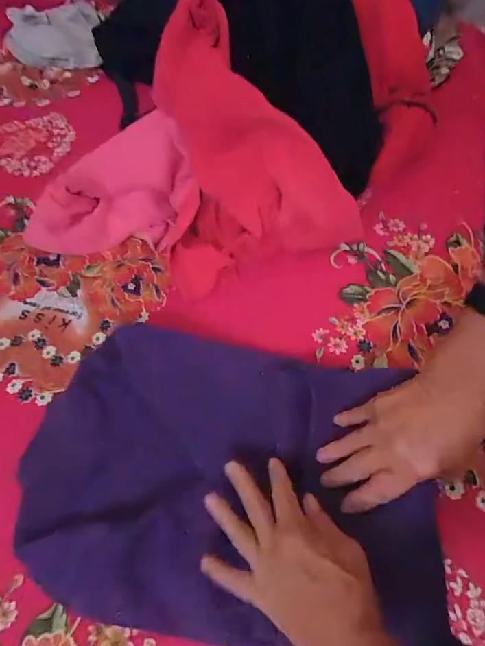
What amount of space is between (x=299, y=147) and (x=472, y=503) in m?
0.478

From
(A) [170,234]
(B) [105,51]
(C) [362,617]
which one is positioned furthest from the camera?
(B) [105,51]

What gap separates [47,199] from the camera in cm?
57.0

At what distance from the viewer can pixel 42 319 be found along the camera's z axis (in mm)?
550

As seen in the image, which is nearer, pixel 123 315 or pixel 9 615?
pixel 9 615

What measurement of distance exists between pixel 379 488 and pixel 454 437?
7.6 cm

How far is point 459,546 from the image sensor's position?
1.342ft

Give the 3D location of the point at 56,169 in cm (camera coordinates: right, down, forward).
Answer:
(-33.7, -28.0, 70.6)

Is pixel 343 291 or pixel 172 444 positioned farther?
pixel 343 291

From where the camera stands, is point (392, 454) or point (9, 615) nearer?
point (392, 454)

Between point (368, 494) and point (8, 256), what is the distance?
598mm

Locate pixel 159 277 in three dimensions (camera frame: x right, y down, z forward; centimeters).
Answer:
(-12.1, -6.6, 56.9)

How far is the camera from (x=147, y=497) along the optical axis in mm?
419

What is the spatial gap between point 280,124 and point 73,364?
0.421 meters

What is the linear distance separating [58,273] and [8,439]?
242 millimetres

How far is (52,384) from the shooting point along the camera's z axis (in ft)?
1.660

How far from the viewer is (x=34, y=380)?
0.508 metres

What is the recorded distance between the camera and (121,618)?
0.374m

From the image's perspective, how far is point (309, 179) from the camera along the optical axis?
0.563 metres

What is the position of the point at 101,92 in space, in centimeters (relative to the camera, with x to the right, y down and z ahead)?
(-28.3, -46.2, 77.9)

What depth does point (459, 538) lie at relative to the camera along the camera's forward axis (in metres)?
0.413

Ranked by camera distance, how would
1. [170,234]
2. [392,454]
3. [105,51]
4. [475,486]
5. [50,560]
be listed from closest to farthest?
[392,454]
[50,560]
[475,486]
[170,234]
[105,51]

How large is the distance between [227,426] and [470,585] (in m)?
0.285
